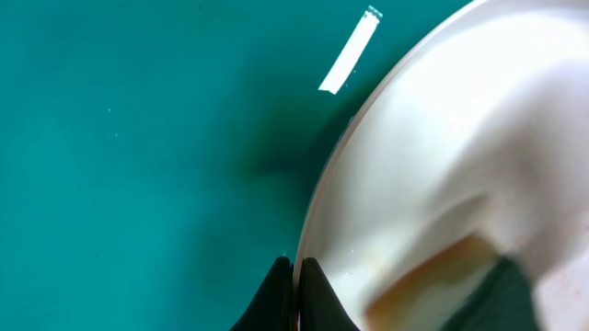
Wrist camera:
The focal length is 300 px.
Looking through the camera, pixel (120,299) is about 15.2 cm away.
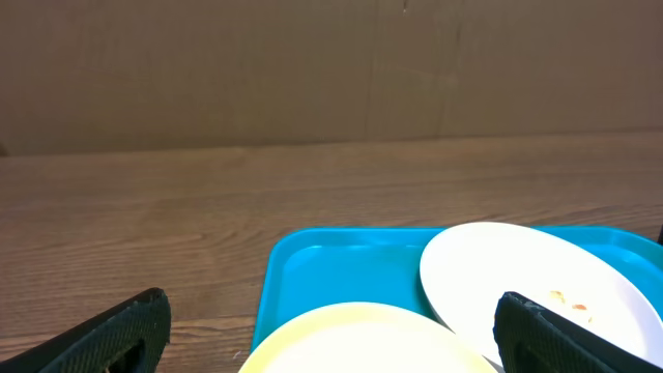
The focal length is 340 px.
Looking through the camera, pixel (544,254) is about 34.5 cm away.
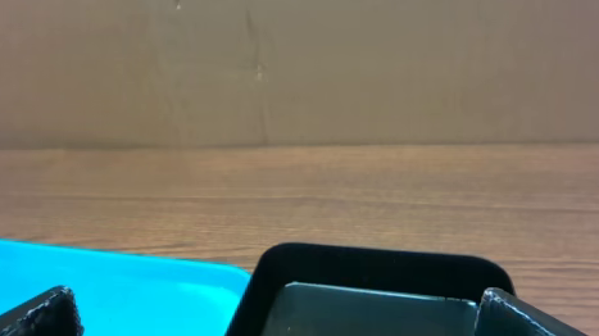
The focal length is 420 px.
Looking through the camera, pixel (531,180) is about 50.5 cm away.
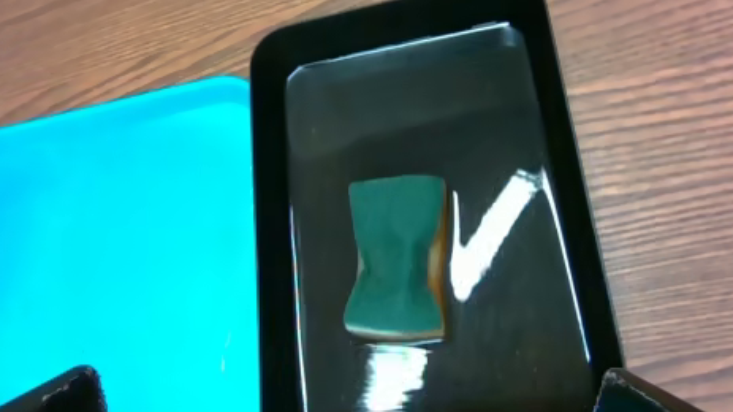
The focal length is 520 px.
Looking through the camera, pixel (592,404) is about 27.4 cm away.
